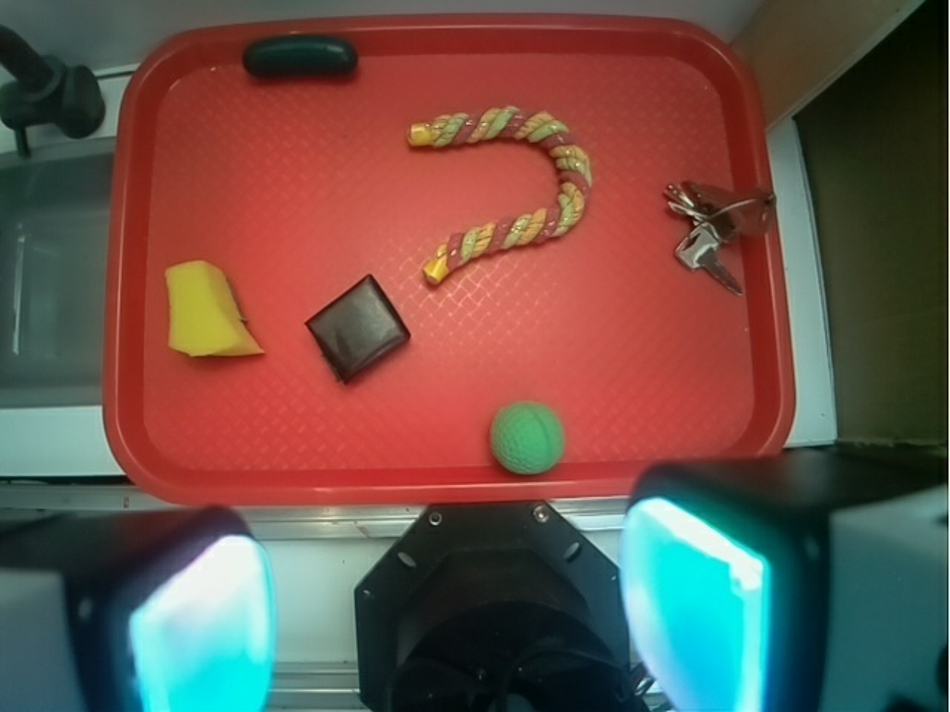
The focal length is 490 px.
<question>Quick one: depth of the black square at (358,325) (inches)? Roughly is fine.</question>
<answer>Around 11 in.</answer>
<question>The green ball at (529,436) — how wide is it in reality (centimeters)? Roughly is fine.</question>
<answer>I'd put it at 4 cm.</answer>
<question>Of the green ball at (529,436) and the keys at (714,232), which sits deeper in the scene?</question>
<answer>The keys is more distant.</answer>
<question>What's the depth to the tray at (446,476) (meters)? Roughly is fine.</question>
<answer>Somewhere near 0.28 m.</answer>
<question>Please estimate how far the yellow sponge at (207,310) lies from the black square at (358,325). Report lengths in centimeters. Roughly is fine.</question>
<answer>approx 9 cm</answer>
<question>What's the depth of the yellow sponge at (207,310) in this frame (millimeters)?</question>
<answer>Approximately 272 mm.</answer>
